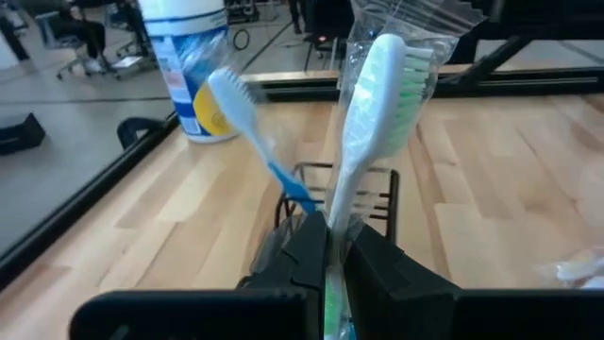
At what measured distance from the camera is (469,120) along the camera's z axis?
18.80 inches

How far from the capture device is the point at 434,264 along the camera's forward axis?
10.70 inches

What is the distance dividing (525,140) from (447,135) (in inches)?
3.90

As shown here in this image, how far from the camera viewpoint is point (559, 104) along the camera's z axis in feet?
1.627

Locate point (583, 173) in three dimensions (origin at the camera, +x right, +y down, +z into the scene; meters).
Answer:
(0.322, 0.001, 0.349)

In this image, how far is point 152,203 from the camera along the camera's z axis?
378 millimetres

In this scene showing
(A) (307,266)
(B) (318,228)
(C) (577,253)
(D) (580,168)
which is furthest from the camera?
(D) (580,168)

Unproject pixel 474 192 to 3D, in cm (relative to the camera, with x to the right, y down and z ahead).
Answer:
(19.0, 2.2, 34.1)

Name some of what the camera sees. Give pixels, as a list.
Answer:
- wrapped green-bristled toothbrush (383, 85)
- blue toothbrush (247, 119)

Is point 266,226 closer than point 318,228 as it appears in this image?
No

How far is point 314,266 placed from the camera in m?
0.067

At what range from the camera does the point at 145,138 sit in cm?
49.1

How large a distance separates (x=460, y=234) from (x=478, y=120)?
0.844ft

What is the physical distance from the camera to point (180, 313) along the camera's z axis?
35 mm

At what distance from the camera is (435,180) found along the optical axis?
365mm

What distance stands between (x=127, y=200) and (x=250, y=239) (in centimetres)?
18.8

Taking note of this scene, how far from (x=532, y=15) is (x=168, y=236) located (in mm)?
381

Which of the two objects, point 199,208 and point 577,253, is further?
point 199,208
